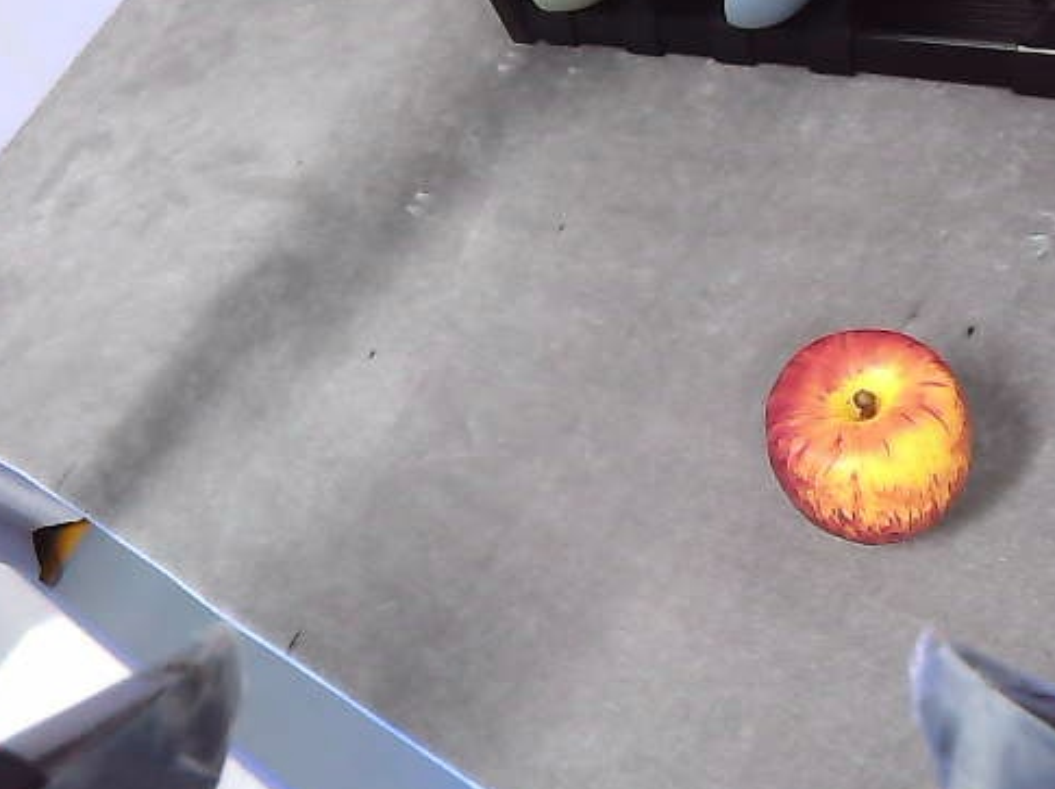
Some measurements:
Q1. Jaw opening for the apple?
(A) 6.6 cm
(B) 3.6 cm
(C) 22.9 cm
(D) 12.3 cm
A1. A

Q2. How far into the scene is the apple, counting from the camera?
(A) 127.9 cm
(B) 51.4 cm
(C) 81.1 cm
(D) 32.6 cm
A2. D

